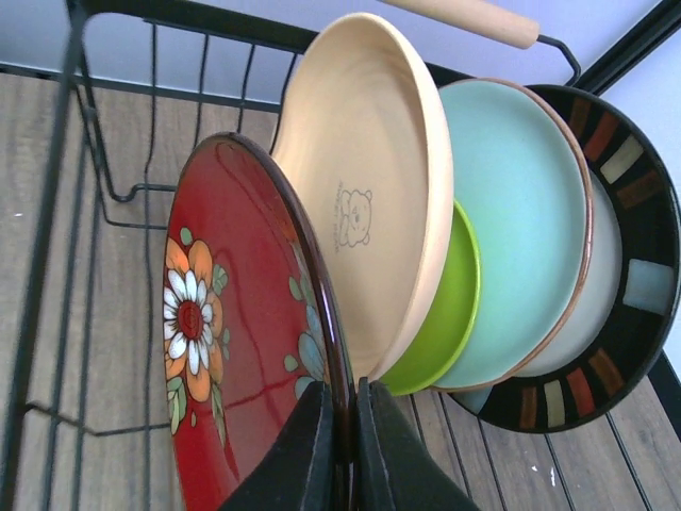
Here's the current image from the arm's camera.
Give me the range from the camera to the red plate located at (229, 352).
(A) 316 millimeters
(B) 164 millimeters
B

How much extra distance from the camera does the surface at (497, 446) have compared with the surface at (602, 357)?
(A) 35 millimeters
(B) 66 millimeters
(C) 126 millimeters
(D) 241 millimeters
C

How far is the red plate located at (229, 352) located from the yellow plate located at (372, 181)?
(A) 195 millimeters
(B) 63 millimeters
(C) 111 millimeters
C

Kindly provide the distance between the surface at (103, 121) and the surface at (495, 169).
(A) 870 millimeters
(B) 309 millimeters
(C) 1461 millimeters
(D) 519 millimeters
B

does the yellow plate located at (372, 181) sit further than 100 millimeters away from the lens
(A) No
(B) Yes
B

